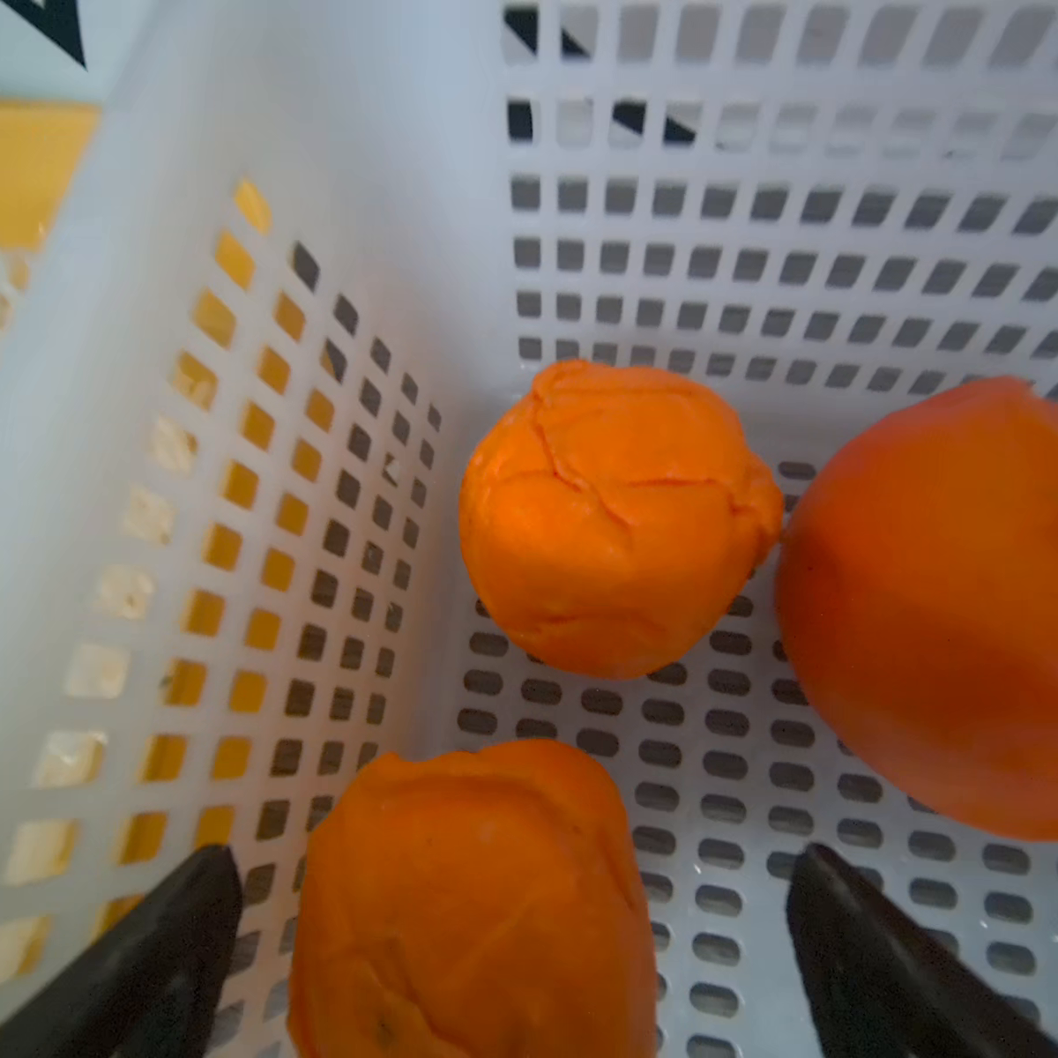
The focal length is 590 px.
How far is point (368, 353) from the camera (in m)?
0.134
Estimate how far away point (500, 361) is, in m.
0.170
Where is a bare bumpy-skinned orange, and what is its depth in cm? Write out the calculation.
Location: (621, 501)
Endpoints: (508, 637), (715, 395)
Size in the image = √((715 - 508)² + (637 - 395)²) = 318 px
True size ≈ 6.0 cm
Depth = focal length × true size / size in the image = 590 × 6.0 / 318 = 11.1 cm
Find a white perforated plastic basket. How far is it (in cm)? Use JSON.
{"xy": [838, 207], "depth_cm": 12.4}
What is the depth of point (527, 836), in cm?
8.9
